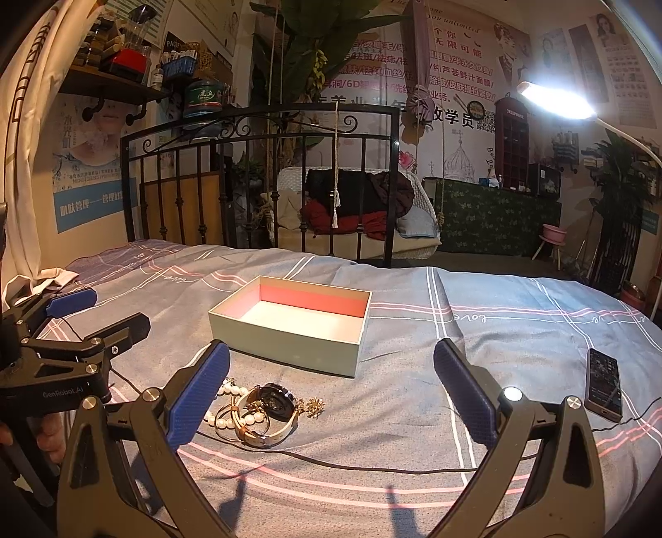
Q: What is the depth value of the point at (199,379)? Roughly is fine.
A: About 8 centimeters
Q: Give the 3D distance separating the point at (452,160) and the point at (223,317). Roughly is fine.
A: About 293 centimeters
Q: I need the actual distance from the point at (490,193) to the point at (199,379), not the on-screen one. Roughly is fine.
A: About 280 centimeters
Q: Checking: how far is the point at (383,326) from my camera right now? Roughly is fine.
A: About 38 centimeters
